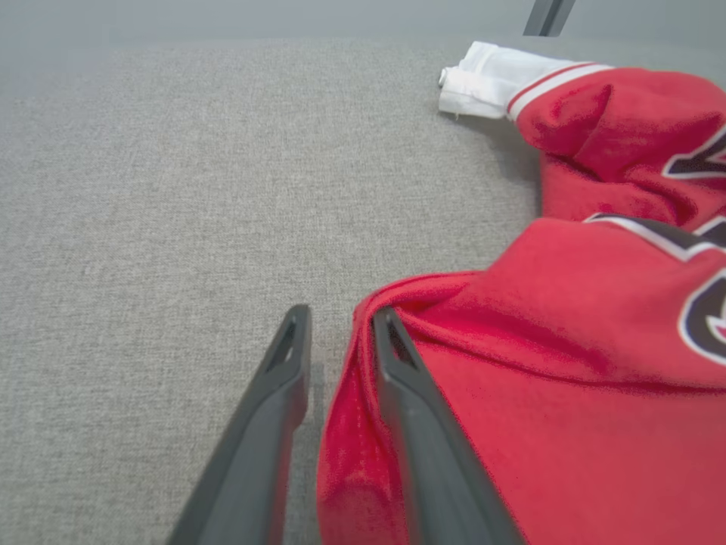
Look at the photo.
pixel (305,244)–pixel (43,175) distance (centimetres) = 14.1
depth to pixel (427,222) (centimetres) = 16.8
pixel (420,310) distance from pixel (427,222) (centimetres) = 5.0
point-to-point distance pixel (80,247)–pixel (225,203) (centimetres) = 6.5
